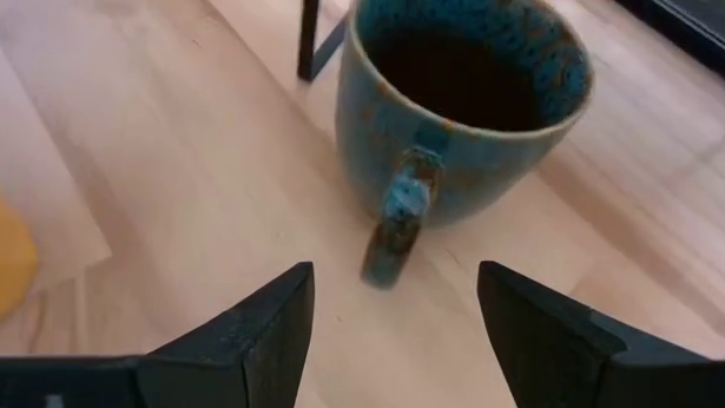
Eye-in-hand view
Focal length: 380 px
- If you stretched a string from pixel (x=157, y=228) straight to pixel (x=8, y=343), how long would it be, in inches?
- 3.1 in
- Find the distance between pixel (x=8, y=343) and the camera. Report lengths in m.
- 0.169 m
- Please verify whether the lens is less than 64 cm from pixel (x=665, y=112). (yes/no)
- yes
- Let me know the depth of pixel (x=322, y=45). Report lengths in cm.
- 30.3 cm
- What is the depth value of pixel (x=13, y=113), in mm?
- 228 mm
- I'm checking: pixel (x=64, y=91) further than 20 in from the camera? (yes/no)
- no
